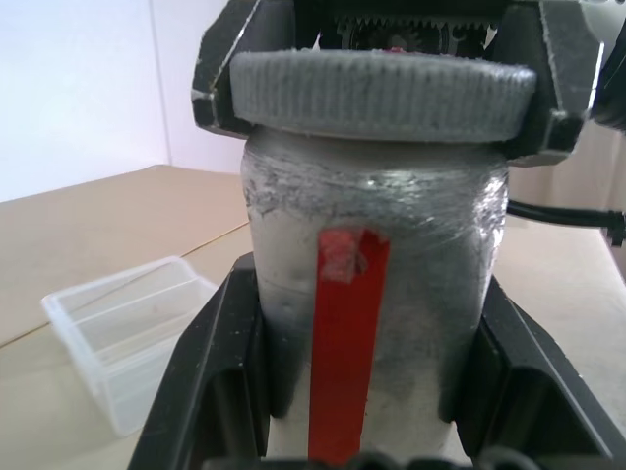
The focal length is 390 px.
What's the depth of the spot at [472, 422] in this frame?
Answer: 6.7cm
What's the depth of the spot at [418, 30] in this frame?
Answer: 9.3cm
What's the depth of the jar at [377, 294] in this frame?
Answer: 5.7cm
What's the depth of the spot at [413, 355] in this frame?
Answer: 6.1cm
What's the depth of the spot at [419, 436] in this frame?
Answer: 6.9cm
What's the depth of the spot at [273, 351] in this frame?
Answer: 6.8cm
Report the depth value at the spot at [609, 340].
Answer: 27.0cm
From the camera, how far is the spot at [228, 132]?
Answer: 6.3cm
